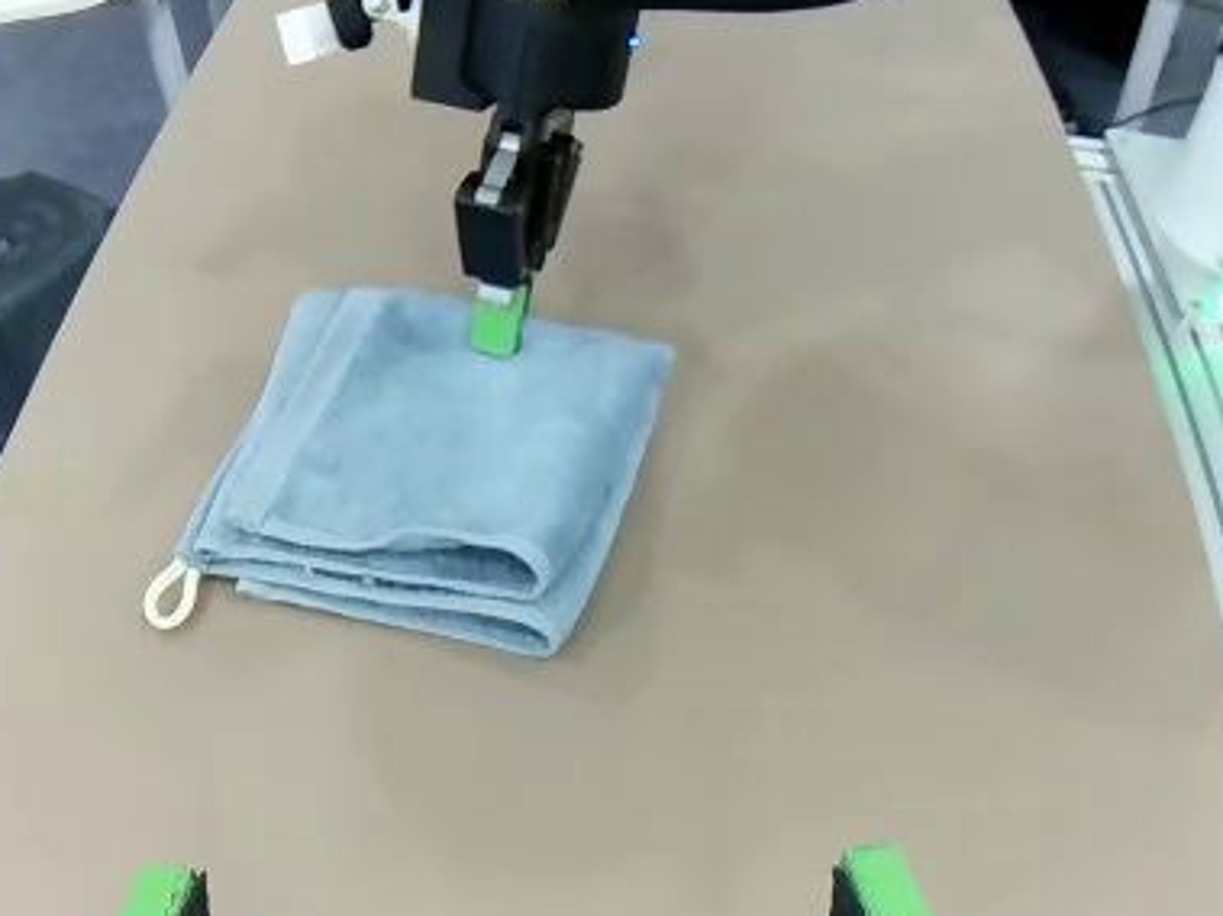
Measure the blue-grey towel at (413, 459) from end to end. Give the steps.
Actual span: about 18.2 cm
Opposite edges: (251, 423), (625, 508)
Apparent span = sqrt((625 - 251)^2 + (508 - 423)^2) = 384 px
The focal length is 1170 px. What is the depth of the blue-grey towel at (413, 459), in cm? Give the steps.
Distance from the camera = focal length * actual span / apparent span = 1170 * 18.2 / 384 = 55.5 cm
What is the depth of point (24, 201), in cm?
145.5
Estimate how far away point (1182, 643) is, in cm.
46.5
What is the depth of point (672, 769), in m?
0.450
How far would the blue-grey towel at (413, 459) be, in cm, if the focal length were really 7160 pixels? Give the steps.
Distance from the camera = focal length * actual span / apparent span = 7160 * 18.2 / 384 = 339.4 cm
